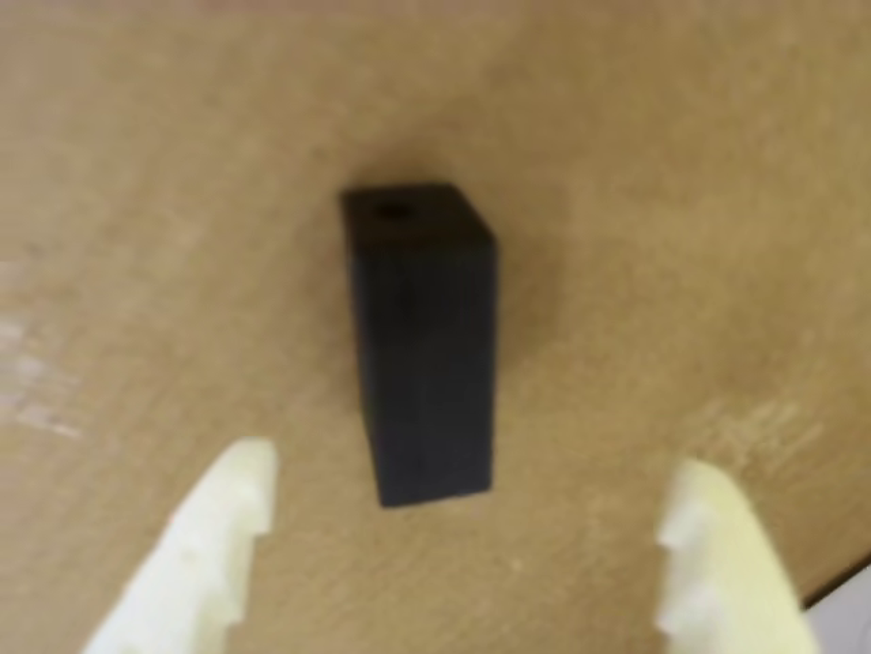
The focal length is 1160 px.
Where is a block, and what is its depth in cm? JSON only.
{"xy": [418, 348], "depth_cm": 14.4}
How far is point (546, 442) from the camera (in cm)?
18.7
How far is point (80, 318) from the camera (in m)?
0.161
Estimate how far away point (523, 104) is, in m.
0.157
